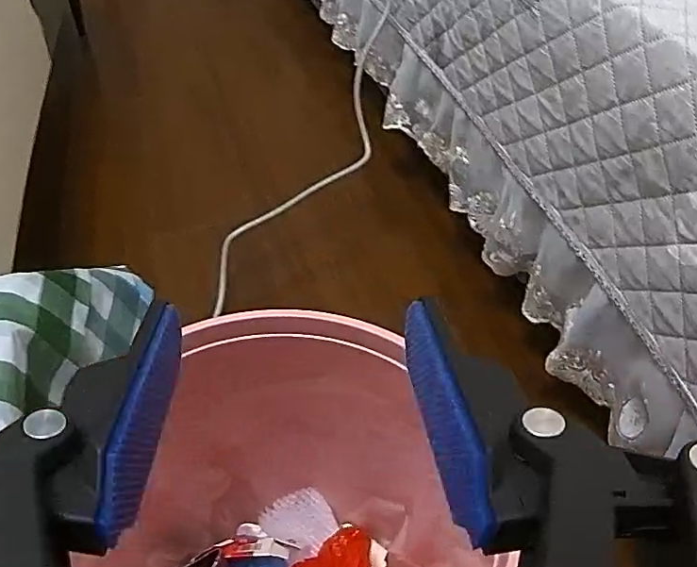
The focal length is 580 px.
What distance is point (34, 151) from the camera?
931 mm

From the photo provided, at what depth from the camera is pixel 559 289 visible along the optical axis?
560 mm

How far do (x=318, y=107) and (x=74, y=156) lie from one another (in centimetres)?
45.4

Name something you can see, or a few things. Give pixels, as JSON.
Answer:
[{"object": "white cable", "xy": [296, 199]}]

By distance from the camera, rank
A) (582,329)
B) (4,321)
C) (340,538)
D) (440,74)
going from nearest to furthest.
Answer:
(4,321) → (340,538) → (582,329) → (440,74)

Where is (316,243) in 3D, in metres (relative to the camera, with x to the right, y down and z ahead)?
(-0.044, -0.054, 0.794)

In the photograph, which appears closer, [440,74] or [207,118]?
[440,74]

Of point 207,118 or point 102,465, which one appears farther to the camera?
point 207,118

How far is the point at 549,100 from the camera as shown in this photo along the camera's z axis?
48.4cm

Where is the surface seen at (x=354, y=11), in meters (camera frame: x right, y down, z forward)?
(0.015, -0.450, 0.892)

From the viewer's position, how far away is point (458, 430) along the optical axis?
0.288 feet

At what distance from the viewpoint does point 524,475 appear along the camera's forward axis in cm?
7.8

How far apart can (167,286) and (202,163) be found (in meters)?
0.269

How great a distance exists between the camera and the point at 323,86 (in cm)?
107.0

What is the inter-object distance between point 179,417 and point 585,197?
37.1 cm

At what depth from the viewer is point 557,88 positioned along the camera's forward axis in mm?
468

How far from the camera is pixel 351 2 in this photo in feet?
2.931

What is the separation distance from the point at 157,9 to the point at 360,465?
137.4cm
